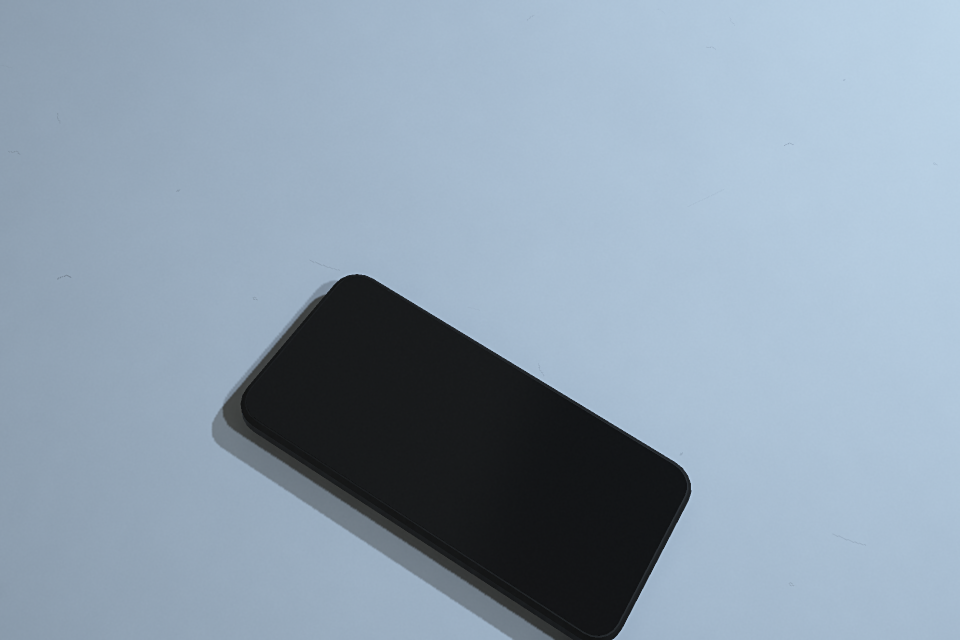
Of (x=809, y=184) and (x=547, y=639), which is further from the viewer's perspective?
(x=809, y=184)

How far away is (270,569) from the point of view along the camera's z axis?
11.86 inches

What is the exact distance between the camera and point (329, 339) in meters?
0.333

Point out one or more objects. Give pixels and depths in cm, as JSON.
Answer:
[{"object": "phone", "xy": [471, 456], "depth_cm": 31.9}]

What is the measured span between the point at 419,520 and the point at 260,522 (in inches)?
1.96

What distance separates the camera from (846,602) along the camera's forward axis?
1.052 ft

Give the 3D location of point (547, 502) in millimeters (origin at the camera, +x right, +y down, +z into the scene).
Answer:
(22, 58, 315)

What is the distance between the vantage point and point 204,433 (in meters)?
0.319

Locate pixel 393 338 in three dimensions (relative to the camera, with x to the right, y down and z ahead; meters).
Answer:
(-0.030, 0.006, 0.336)

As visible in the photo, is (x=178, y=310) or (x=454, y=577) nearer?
(x=454, y=577)

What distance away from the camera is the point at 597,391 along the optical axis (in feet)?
1.135

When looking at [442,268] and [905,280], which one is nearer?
[442,268]

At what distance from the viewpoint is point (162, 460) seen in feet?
1.027

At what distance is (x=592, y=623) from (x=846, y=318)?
160mm

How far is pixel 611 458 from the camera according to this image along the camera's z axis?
325 millimetres

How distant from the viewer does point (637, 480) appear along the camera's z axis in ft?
1.059

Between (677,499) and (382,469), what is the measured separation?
9.6 centimetres
